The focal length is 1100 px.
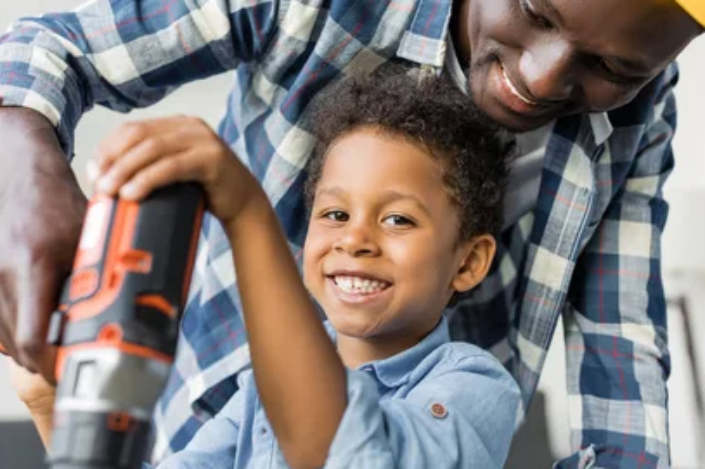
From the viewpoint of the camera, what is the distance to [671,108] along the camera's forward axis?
1372mm

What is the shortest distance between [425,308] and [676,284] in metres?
3.19

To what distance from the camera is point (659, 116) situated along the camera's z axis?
1.33m

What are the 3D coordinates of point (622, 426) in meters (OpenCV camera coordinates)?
(0.31, 0.22, 1.28)

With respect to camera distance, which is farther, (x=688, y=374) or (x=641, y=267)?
(x=688, y=374)

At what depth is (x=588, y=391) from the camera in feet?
4.29

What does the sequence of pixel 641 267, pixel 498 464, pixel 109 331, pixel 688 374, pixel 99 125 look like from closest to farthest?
1. pixel 109 331
2. pixel 498 464
3. pixel 641 267
4. pixel 99 125
5. pixel 688 374

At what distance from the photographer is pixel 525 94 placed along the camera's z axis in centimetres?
106

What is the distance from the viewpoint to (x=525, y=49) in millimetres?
1054

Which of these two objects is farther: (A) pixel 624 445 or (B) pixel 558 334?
(B) pixel 558 334

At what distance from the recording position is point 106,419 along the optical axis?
2.00ft

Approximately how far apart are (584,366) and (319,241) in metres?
0.41

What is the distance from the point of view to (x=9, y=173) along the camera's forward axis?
0.82 m

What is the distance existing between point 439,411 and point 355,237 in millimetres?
245

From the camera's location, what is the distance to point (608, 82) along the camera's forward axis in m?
1.07

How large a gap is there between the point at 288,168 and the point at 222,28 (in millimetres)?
185

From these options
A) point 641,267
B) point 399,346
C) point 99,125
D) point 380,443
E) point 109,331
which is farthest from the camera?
point 99,125

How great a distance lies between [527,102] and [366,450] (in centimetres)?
46

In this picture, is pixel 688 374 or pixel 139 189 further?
pixel 688 374

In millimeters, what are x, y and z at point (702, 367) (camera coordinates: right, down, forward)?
(1282, 489, 4011)

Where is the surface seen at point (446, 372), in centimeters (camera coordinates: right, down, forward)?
(8, 12, 98)

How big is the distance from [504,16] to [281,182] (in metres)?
0.34

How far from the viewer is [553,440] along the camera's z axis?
4.06m
